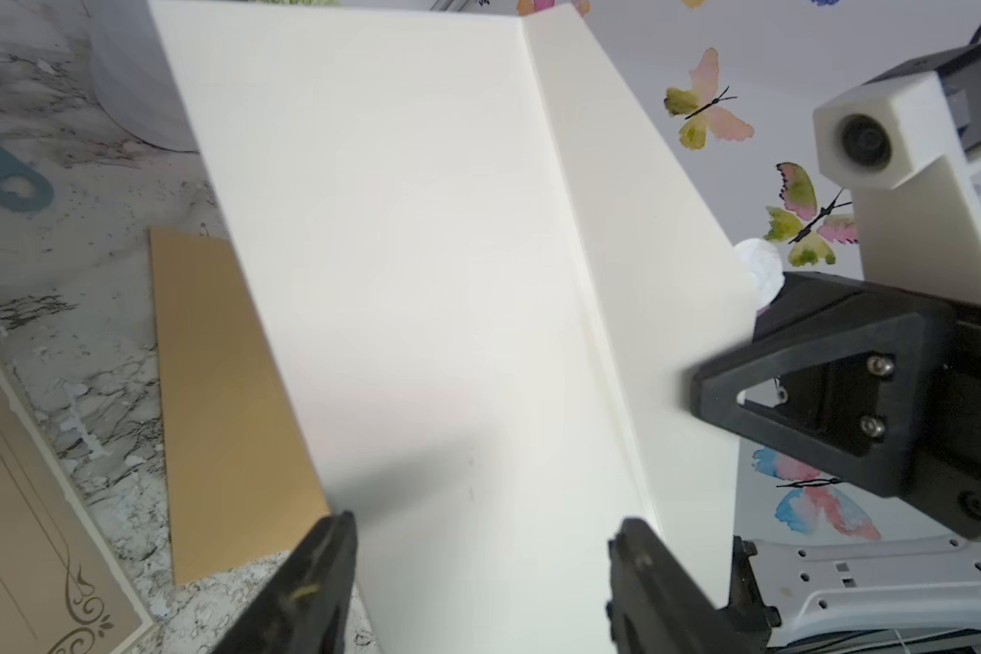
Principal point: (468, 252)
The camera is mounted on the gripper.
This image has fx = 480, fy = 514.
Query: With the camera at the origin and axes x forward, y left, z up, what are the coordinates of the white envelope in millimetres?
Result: (131, -7, -4)
